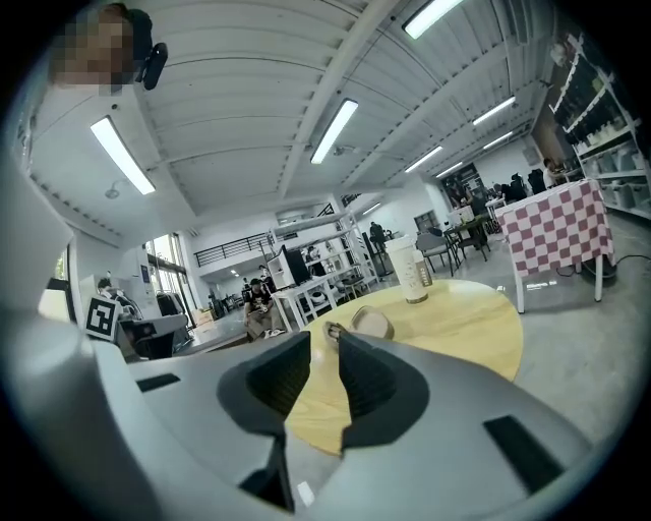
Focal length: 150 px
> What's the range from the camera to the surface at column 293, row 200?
3.60 metres
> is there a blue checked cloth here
no
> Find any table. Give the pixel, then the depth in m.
column 459, row 315, 0.24 metres
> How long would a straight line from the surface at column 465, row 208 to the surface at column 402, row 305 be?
2.73 metres
